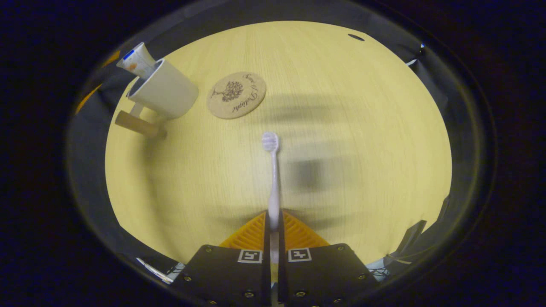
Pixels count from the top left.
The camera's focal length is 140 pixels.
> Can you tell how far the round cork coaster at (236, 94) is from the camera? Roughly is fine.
203 mm
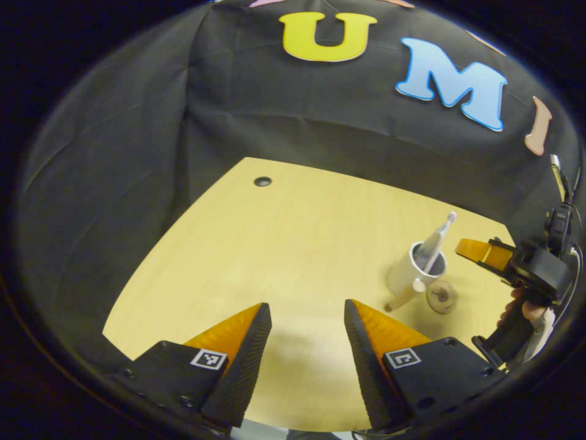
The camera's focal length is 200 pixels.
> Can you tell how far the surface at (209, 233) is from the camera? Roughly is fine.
526 mm
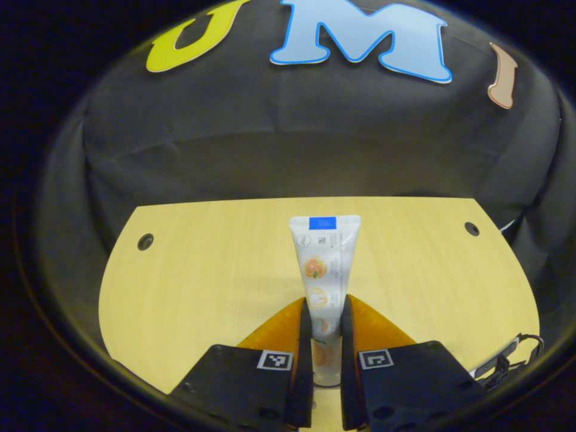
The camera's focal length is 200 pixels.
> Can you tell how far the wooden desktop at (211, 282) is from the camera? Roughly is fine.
360 mm
